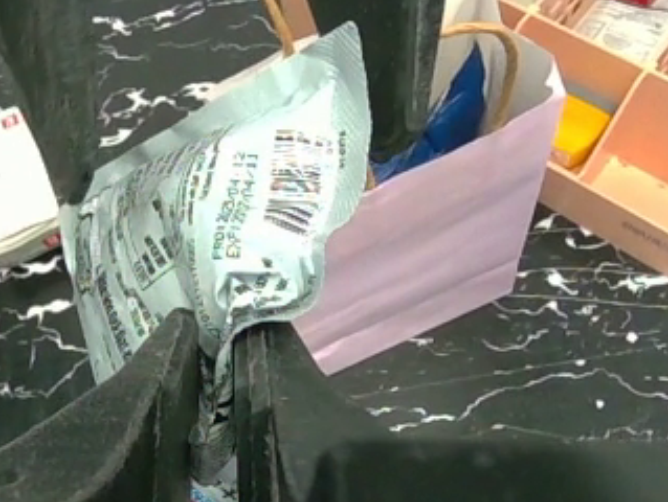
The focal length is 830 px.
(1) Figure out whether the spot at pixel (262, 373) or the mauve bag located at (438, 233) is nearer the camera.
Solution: The nearer to the camera, of the mauve bag located at (438, 233) and the spot at pixel (262, 373), is the spot at pixel (262, 373).
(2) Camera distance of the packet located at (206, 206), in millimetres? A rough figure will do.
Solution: The distance from the camera to the packet located at (206, 206) comes out to 138 mm.
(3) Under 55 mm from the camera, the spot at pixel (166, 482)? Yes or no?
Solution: no
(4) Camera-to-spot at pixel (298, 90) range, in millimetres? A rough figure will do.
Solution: The depth of the spot at pixel (298, 90) is 146 mm.
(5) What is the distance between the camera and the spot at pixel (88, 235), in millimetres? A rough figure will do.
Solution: From the viewpoint of this photo, the spot at pixel (88, 235) is 179 mm away.
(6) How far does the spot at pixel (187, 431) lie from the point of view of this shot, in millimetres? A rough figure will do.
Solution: In this image, the depth of the spot at pixel (187, 431) is roughly 124 mm.
